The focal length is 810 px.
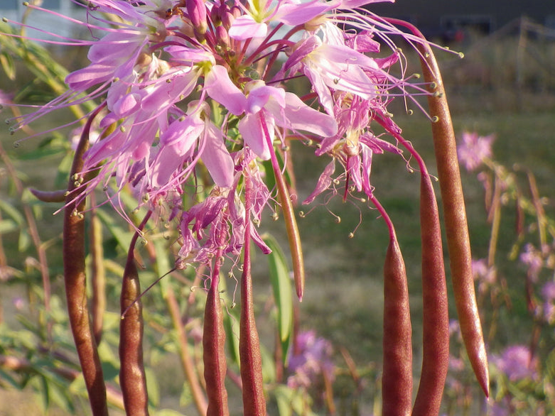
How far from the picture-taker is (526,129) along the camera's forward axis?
914 cm

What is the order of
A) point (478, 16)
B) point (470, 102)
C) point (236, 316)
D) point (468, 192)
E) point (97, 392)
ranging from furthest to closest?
point (478, 16) > point (470, 102) > point (468, 192) > point (236, 316) > point (97, 392)

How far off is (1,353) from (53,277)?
1143mm

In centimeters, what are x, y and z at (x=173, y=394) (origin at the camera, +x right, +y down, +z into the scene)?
(-42, 75, 318)

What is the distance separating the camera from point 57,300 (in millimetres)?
1735

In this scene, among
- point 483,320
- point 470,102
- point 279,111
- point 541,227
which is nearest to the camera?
point 279,111

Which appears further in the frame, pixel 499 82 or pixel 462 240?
pixel 499 82

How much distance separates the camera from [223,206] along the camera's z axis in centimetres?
52

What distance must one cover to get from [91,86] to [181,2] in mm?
82

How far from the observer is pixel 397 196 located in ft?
21.4

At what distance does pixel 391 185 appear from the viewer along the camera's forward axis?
6.97 meters

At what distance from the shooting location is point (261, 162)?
0.58 metres

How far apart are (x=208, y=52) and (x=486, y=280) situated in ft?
5.93

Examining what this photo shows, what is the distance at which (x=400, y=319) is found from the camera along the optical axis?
0.49 meters

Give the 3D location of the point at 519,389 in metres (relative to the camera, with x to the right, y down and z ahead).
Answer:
(0.60, 0.45, 2.03)

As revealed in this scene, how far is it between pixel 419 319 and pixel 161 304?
235 centimetres

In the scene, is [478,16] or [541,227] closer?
[541,227]

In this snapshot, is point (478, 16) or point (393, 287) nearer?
point (393, 287)

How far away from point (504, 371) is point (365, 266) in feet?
8.96

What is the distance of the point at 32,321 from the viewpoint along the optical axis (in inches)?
73.0

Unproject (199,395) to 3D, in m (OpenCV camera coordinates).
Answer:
(-0.12, 0.29, 1.21)

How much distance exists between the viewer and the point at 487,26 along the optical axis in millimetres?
19758

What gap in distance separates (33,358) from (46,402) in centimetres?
7
